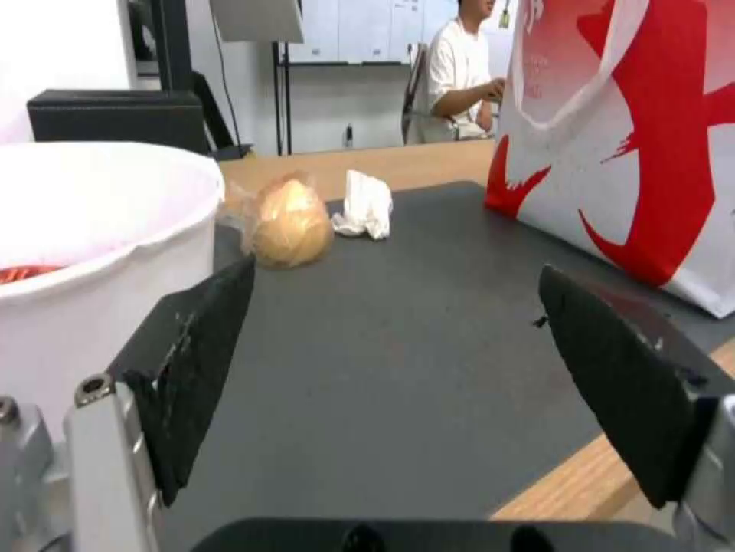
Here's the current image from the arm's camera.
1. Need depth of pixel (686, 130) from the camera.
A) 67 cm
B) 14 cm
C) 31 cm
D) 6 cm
C
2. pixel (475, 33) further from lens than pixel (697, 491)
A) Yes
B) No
A
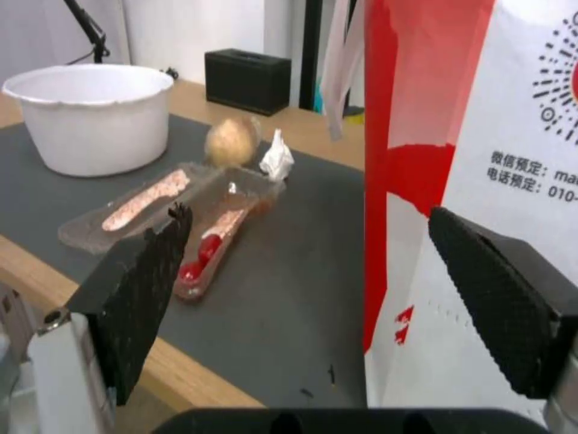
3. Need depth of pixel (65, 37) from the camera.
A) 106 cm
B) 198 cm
A
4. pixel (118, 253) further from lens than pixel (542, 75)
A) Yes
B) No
B
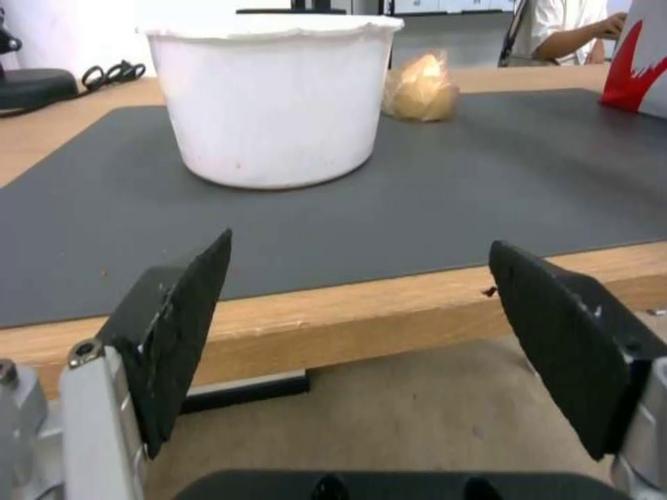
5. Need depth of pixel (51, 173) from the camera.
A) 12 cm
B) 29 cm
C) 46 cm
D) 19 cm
B
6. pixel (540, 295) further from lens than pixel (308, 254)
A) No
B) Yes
A
